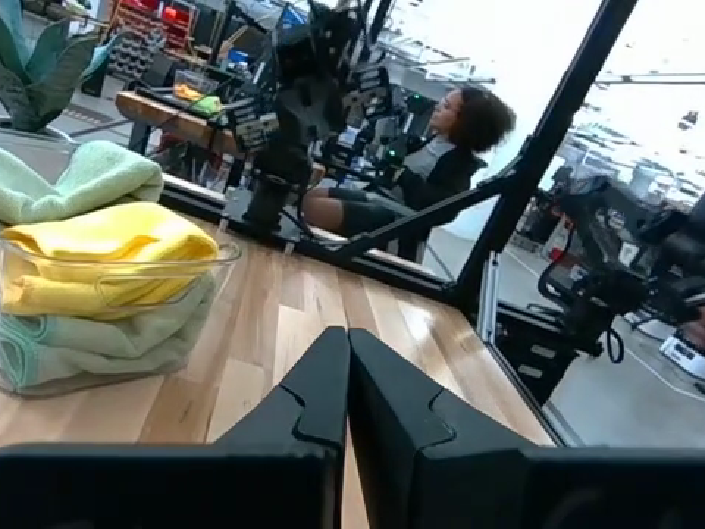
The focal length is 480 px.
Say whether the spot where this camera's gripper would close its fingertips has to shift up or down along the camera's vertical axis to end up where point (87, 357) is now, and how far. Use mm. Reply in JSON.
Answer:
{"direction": "down", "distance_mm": 44}

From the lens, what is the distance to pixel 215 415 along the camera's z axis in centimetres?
35.5

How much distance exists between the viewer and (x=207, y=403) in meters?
0.363

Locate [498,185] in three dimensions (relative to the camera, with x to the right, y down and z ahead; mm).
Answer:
(230, -125, 779)

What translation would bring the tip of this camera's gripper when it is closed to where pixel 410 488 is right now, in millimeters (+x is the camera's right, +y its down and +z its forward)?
(7, 9, -47)

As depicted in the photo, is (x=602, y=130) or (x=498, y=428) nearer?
(x=498, y=428)

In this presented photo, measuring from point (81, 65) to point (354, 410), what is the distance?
57.9cm

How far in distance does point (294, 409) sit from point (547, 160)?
0.793 meters

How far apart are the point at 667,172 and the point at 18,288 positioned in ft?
16.659

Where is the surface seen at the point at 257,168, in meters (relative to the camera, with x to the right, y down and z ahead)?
(-0.146, -0.147, 0.718)

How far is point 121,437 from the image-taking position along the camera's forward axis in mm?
297

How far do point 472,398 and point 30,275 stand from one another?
0.457 meters

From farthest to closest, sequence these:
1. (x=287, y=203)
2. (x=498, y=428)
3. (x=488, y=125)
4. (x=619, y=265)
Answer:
(x=488, y=125) → (x=619, y=265) → (x=287, y=203) → (x=498, y=428)

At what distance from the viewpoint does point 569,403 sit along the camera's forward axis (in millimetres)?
3110

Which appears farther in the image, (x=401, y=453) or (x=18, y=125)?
(x=18, y=125)

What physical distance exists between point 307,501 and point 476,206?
0.818 meters

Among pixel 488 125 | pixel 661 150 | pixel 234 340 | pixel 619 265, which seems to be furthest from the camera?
pixel 661 150

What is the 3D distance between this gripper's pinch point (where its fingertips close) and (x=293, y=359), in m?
0.376

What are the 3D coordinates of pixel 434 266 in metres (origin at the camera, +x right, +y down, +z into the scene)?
(0.150, 0.004, 0.908)

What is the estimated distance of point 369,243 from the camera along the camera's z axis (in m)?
0.794

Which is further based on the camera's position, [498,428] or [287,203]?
[287,203]

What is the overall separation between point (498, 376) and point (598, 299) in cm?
35.2

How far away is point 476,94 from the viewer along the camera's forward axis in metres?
2.102

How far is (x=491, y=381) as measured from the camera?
61.6 cm

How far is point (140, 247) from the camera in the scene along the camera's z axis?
331mm

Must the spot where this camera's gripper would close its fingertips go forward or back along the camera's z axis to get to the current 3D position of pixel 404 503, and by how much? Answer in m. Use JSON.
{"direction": "back", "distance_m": 0.045}

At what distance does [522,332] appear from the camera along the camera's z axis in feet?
2.866
